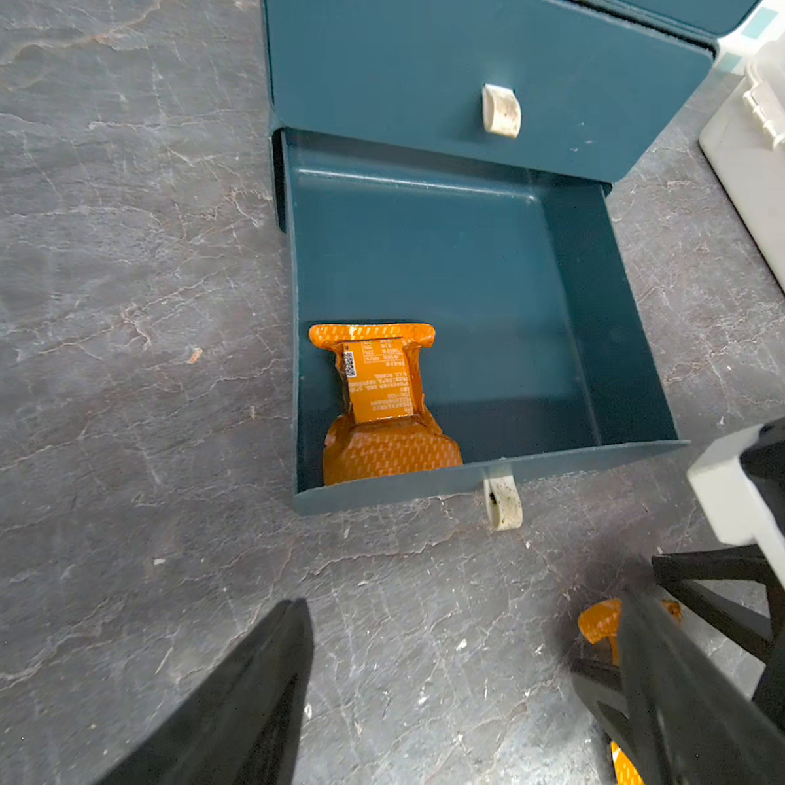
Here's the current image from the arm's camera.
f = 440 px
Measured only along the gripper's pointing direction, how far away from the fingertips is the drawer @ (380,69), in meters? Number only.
0.143
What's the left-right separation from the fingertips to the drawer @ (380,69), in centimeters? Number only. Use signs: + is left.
3.0
